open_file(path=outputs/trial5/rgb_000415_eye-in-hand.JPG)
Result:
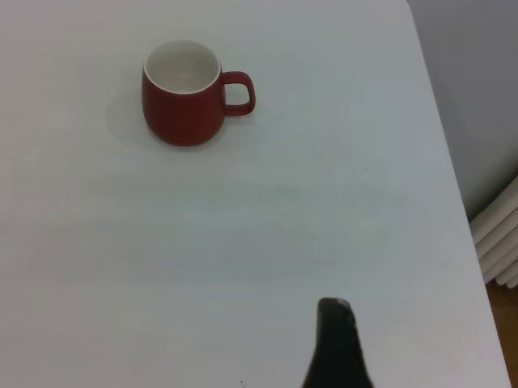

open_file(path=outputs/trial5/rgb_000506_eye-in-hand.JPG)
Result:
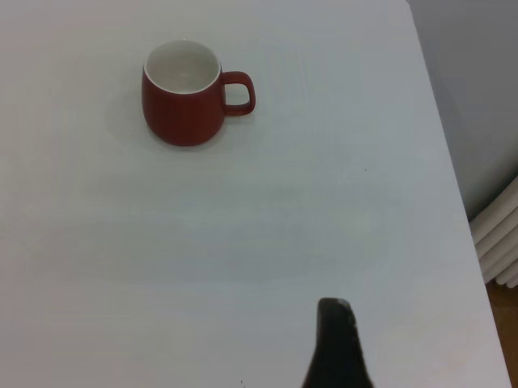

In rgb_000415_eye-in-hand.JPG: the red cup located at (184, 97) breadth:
10.1 cm.
